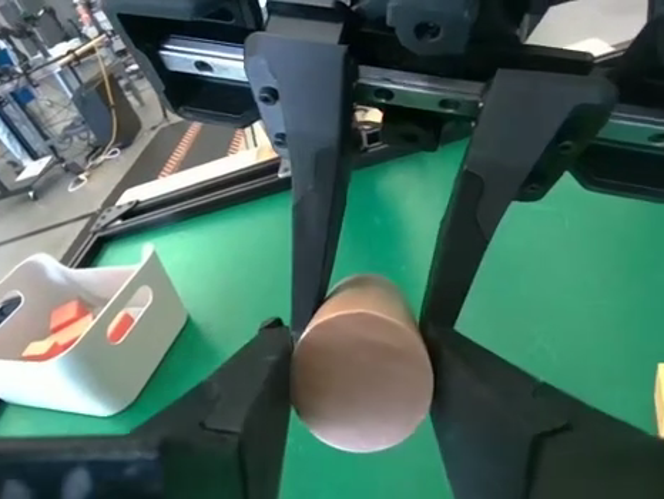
proximity winner the block at [73, 311] vs the smooth white plastic bin at [89, 382] - The smooth white plastic bin
measured distance the block at [73, 311] to the smooth white plastic bin at [89, 382] - 14.5 centimeters
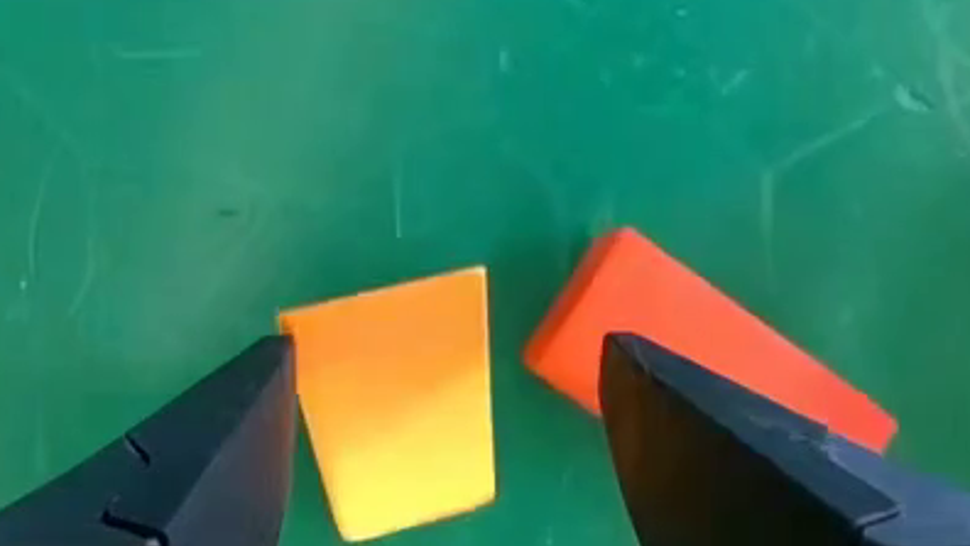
measured distance the yellow-orange block at [388, 344] to the red block at [633, 292] - 4.2 centimeters
